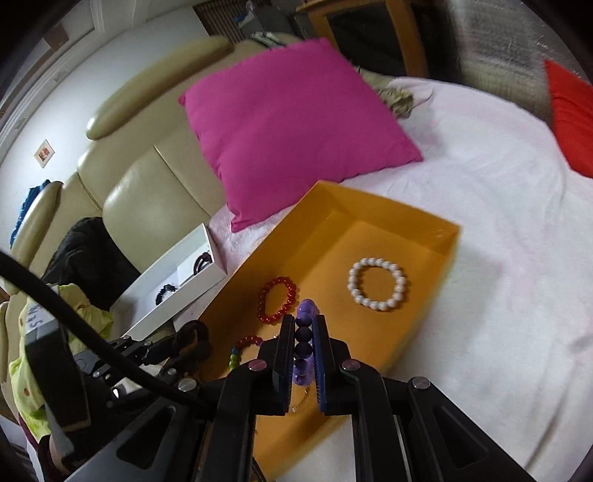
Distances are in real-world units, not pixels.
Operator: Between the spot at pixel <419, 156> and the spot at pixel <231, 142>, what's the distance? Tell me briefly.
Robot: Roughly 34.6cm.
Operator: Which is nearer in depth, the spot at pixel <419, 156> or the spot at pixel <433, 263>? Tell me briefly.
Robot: Closer: the spot at pixel <433, 263>
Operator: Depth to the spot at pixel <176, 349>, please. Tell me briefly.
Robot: Close to 17.8cm.
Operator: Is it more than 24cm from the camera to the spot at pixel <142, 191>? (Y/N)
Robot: Y
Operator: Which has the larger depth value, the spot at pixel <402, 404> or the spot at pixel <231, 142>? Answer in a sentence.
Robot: The spot at pixel <231, 142> is further away.
